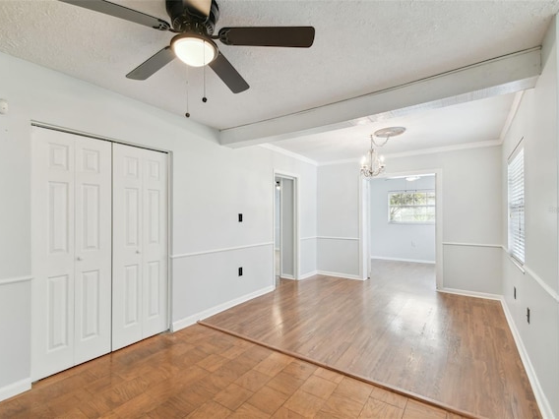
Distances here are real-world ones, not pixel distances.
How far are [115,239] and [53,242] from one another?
496 mm

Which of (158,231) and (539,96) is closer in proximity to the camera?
(539,96)

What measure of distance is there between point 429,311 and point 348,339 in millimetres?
1589

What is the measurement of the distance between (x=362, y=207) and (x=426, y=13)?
4.16 metres

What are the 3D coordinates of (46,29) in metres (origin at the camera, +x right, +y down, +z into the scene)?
(-1.49, -1.14, 1.65)

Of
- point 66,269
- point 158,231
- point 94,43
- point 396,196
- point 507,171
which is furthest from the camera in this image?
point 396,196

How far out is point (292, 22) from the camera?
5.37 feet

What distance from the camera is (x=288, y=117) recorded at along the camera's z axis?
3.15m

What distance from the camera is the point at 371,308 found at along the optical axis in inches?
152

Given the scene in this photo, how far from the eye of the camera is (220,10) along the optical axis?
1.52 metres

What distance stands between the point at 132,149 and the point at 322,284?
3919 millimetres

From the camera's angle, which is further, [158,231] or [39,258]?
[158,231]

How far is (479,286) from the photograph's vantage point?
445 cm

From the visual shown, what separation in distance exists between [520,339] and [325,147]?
11.4 feet

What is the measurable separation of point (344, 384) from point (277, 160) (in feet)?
11.6

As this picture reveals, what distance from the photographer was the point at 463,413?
1.85 meters

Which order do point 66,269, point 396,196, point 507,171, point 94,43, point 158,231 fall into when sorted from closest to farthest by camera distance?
point 94,43 → point 66,269 → point 158,231 → point 507,171 → point 396,196

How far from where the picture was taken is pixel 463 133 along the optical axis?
3.95m

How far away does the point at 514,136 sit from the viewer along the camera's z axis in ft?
10.5

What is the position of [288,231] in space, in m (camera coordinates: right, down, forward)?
(0.18, 0.46, 5.54)

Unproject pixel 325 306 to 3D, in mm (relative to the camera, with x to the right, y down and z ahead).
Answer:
(653, 1408, 3930)

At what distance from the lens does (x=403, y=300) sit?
13.9 ft
